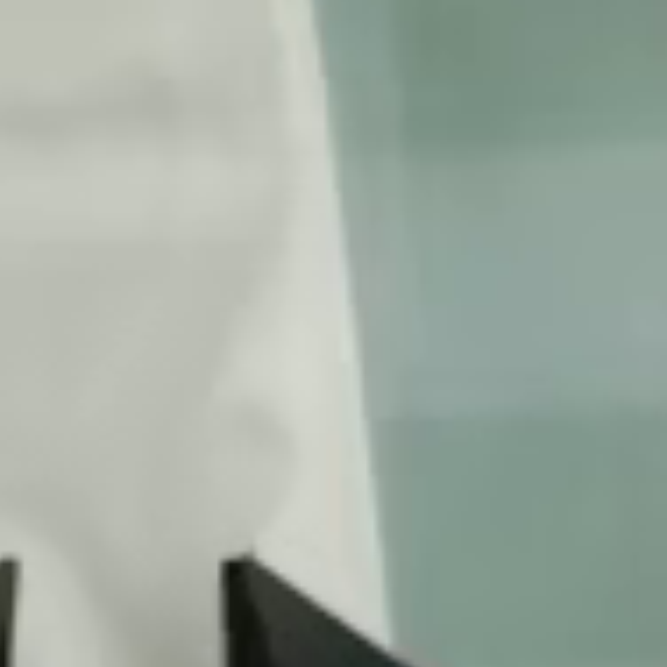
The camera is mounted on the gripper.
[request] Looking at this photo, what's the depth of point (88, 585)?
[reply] 27.7cm
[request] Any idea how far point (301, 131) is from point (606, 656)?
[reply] 9.7cm
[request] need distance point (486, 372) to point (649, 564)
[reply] 3.9cm
